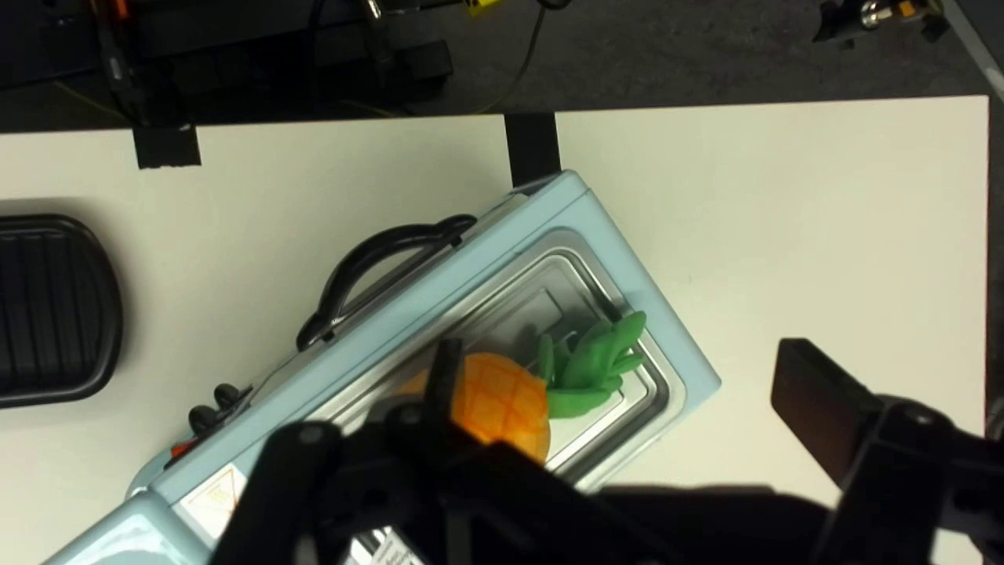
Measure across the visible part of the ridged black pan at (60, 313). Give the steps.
Real span ≈ 15.3 cm
Opposite edges: (61, 215), (61, 402)
Apparent span = 402 − 215 = 187 px
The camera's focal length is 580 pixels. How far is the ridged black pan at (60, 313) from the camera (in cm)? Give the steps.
Distance from the camera = focal length × real span / apparent span = 580 × 15.3 / 187 = 47.5 cm
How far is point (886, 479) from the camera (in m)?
0.090
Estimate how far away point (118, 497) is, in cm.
51.0
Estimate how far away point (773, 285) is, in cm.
60.9
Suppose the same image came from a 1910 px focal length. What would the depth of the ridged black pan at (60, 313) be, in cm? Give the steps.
Distance from the camera = focal length × real span / apparent span = 1910 × 15.3 / 187 = 156.3 cm
